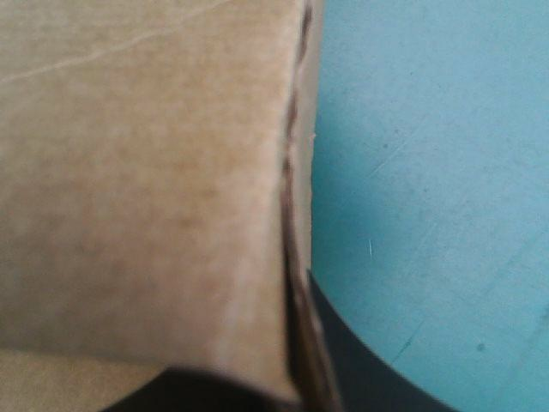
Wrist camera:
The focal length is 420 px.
How far does the spot at pixel (390, 231) lie from the point of view of this shot in inches? Answer: 8.9 inches
Find the distance between the spot at pixel (511, 98) and the spot at pixel (483, 145). (Unit: inches) Answer: 1.0 inches
Could you estimate how far the spot at pixel (437, 173) is from the camera in inches? Answer: 8.7 inches
How far is the spot at pixel (376, 189) located from the spot at pixel (382, 219) in inches? Answer: 0.6 inches
